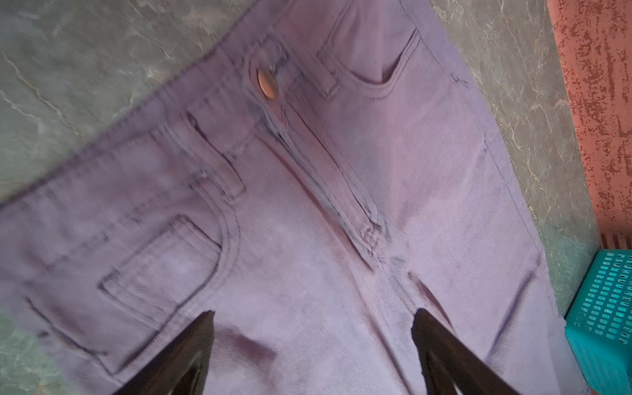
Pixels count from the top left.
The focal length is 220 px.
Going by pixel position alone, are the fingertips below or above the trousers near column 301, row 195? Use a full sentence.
In the picture, the fingertips are below the trousers near column 301, row 195.

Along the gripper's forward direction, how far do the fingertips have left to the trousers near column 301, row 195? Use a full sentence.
Along the gripper's pointing direction, the trousers near column 301, row 195 lie ahead of the fingertips by 9.7 centimeters.

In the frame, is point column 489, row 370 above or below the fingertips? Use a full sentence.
In the frame, point column 489, row 370 is below the fingertips.

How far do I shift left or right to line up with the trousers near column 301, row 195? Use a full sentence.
The side-to-side move that centers the gripper on the trousers near column 301, row 195 is 1.0 centimeters left.

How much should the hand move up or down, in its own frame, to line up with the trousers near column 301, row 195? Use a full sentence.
In the end effector frame, the vertical misalignment between the approach axis and the trousers near column 301, row 195 is 0.8 centimeters up.

